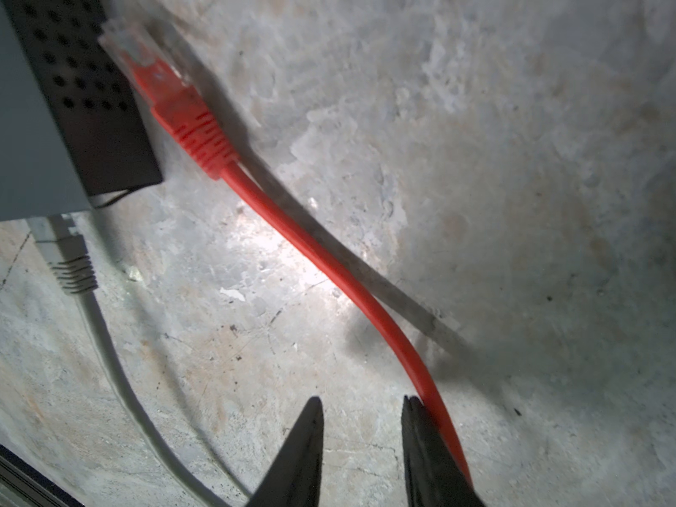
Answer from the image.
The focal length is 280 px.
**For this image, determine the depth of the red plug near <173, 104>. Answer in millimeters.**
The distance from the camera to the red plug near <173, 104> is 84 millimeters.

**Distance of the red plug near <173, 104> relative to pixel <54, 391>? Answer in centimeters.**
The actual distance between pixel <54, 391> and the red plug near <173, 104> is close to 21.5 centimeters.

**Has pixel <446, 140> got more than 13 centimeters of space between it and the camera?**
No

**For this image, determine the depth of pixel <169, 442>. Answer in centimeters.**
Pixel <169, 442> sits 17.9 centimeters from the camera.

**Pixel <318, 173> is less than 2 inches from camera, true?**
No

